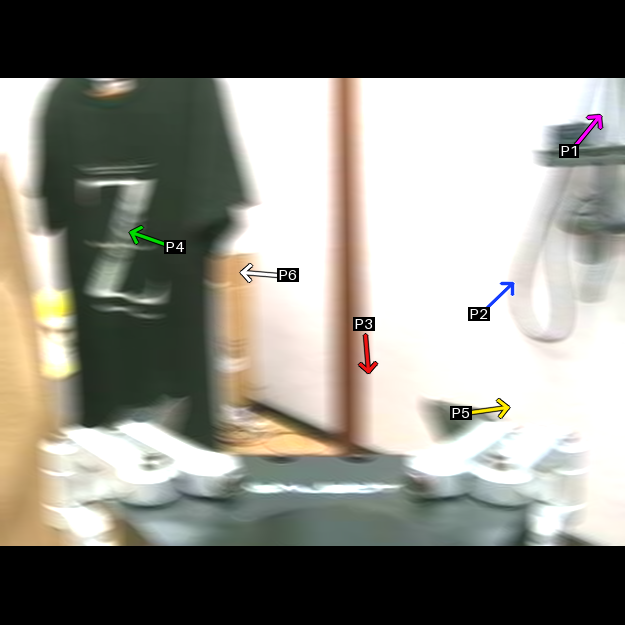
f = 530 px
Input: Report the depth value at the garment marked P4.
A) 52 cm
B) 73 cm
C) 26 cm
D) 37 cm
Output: B
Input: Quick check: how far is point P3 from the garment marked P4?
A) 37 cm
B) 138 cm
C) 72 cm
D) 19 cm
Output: B
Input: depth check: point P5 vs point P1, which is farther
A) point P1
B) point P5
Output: B
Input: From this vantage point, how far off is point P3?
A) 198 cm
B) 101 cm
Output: A
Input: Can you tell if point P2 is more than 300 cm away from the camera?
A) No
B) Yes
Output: A
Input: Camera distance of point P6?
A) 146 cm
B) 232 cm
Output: B
